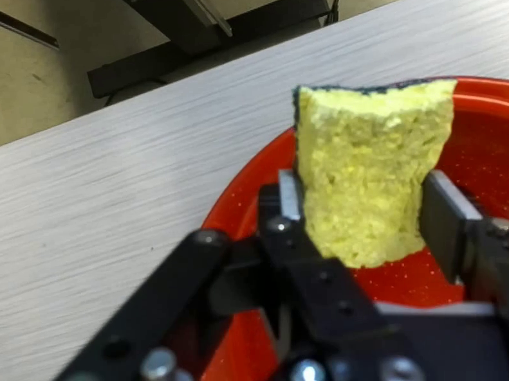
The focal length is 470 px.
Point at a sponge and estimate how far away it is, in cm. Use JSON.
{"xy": [371, 132], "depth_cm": 14.9}
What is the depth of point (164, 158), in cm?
24.6
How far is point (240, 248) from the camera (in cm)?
12.5
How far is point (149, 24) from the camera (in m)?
1.241
